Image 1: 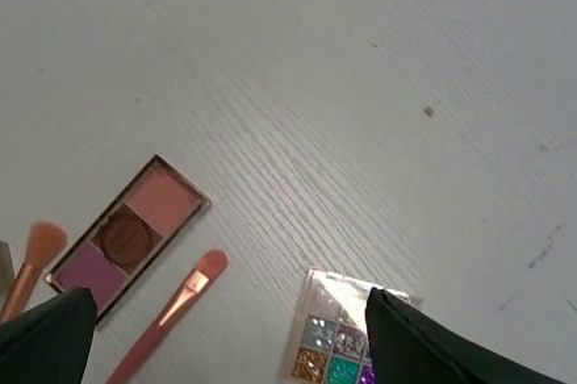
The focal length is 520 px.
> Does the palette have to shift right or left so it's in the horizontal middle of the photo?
right
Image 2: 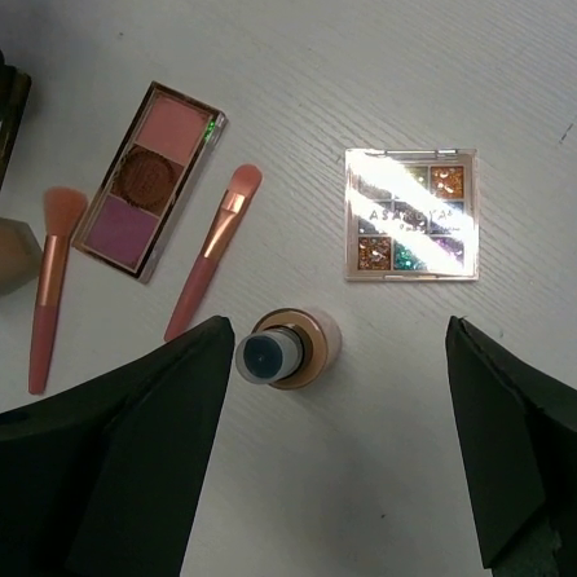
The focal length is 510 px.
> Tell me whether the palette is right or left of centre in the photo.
right
